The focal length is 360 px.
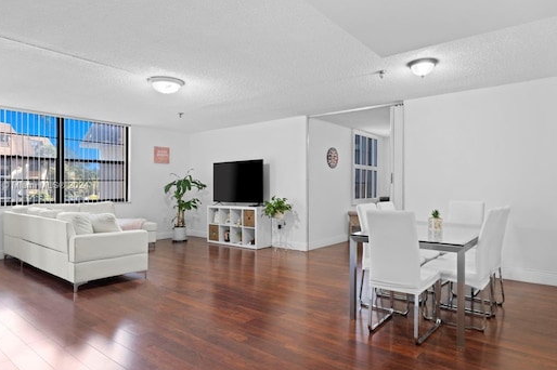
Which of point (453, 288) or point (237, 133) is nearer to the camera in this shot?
point (453, 288)

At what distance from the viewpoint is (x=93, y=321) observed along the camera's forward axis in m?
3.23

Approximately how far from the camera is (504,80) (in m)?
4.19

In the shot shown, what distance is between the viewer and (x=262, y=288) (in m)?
4.16

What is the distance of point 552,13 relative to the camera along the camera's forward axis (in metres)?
2.08

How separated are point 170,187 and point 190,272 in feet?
12.3

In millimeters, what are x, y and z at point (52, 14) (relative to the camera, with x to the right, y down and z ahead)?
(-1682, -1276, 2768)

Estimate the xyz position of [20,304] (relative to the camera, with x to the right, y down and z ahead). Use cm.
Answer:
(-259, 121, 374)

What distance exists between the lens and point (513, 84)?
4.33 metres

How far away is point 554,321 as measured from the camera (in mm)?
2970

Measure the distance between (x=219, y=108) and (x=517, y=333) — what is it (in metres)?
5.03

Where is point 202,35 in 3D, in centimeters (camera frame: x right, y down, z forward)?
(-65, -128, 310)

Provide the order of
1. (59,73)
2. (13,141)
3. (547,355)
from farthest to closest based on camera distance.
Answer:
(13,141), (59,73), (547,355)

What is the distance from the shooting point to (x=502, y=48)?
10.5ft

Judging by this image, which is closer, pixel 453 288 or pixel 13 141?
pixel 453 288

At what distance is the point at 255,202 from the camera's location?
699 cm

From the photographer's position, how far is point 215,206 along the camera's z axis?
739 centimetres

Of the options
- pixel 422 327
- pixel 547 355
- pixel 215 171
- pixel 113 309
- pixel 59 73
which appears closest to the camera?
pixel 547 355

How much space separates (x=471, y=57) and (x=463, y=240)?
188cm

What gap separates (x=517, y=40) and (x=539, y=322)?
8.11 ft

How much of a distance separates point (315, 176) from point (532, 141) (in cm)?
351

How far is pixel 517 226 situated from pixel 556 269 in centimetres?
62

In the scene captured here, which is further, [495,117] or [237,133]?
[237,133]
